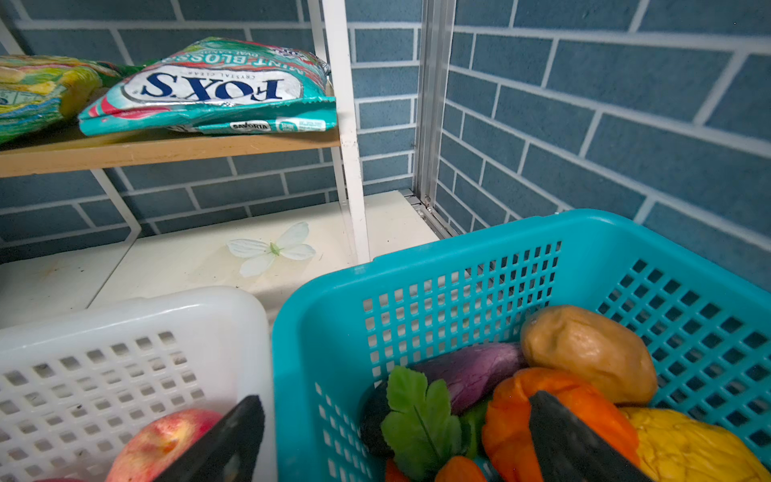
Q1. Fingers closer to the white basket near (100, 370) or the purple aubergine? Reply in plain English.
A1. The purple aubergine.

